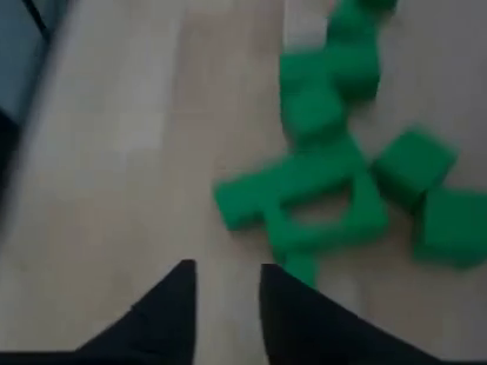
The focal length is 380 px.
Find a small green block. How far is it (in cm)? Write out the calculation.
Pixel: (312, 171)
Endpoints: (220, 209), (361, 154)
Span in the image = √((361 − 220)² + (209 − 154)²) = 151 px
Real span ≈ 8.8 cm
Depth = focal length × real span / span in the image = 380 × 8.8 / 151 = 22.1 cm
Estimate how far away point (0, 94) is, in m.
0.35
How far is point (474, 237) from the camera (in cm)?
18.0
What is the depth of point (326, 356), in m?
0.07
